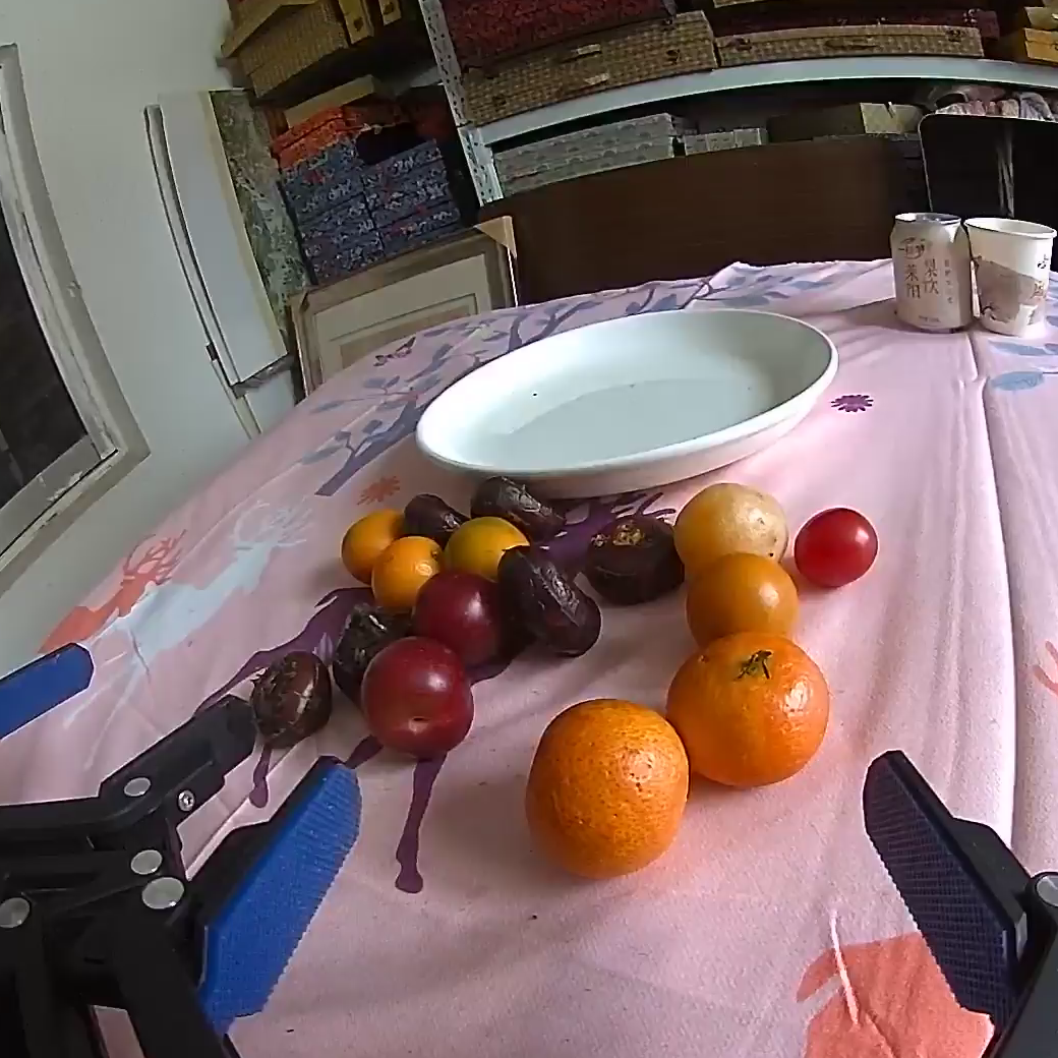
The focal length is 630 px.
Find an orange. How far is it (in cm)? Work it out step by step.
Position in the image: (608, 782)
Opposite edges: (530, 770), (683, 808)
Size in pixels = sqrt((683 - 530)^2 + (808 - 770)^2) = 158 px
True size: about 3.8 cm
Distance from the camera = focal length * true size / size in pixels = 630 * 3.8 / 158 = 15.2 cm
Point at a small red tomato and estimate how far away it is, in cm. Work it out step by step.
Position in the image: (834, 548)
Opposite edges: (808, 521), (862, 575)
Size in pixels = sqrt((862 - 808)^2 + (575 - 521)^2) = 76 px
True size: about 2.8 cm
Distance from the camera = focal length * true size / size in pixels = 630 * 2.8 / 76 = 23.2 cm
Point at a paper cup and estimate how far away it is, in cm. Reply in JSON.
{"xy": [1009, 250], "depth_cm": 33.4}
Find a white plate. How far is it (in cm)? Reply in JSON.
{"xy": [653, 397], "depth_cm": 39.3}
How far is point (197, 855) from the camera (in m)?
0.186
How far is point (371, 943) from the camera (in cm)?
15.1
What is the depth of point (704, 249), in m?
1.117
